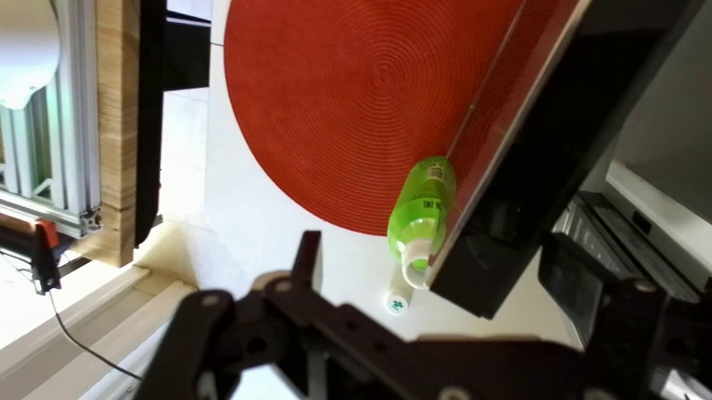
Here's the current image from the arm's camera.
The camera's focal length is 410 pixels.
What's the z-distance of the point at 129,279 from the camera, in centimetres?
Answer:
Roughly 155.5 centimetres.
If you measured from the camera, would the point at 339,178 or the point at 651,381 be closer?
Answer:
The point at 651,381.
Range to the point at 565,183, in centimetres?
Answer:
That's 14.7 centimetres.
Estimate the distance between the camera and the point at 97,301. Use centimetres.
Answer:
The camera is 140.8 centimetres from the point at 97,301.
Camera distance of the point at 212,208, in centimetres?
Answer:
54.0 centimetres from the camera.
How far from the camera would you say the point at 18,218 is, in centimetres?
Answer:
About 59.4 centimetres.
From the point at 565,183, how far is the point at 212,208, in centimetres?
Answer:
It comes to 47.5 centimetres.
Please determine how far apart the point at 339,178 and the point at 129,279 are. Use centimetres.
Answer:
Around 140.5 centimetres.
